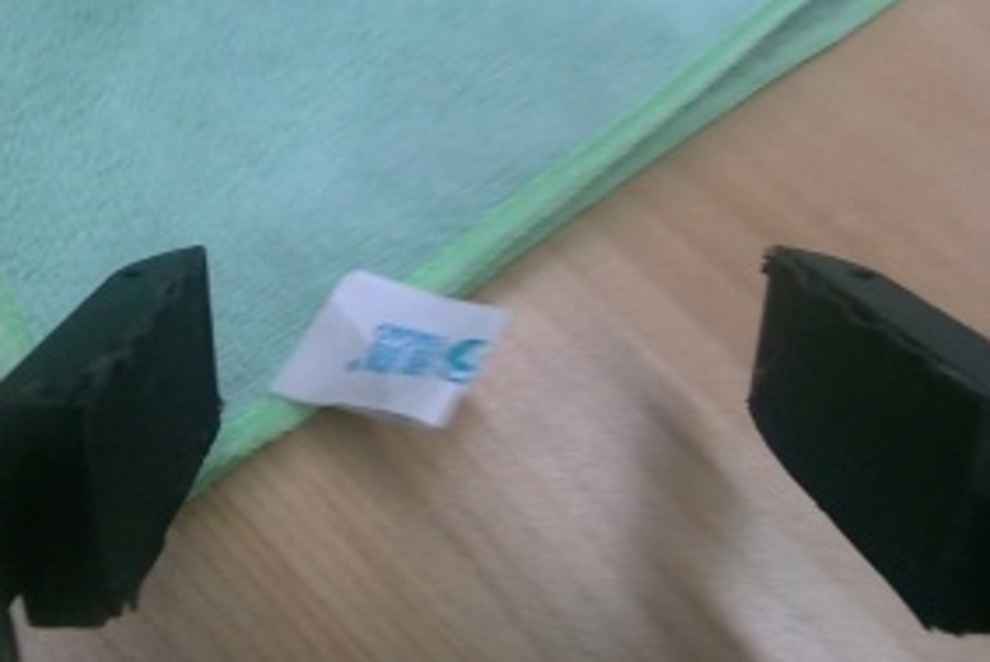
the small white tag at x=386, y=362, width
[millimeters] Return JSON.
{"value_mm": 19}

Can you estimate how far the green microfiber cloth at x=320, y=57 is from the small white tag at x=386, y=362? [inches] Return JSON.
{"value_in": 2.9}

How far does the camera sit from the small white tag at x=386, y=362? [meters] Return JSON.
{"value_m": 0.114}

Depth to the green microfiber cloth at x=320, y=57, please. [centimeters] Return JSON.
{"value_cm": 15.7}

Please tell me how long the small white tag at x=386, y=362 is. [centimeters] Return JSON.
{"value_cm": 2.7}

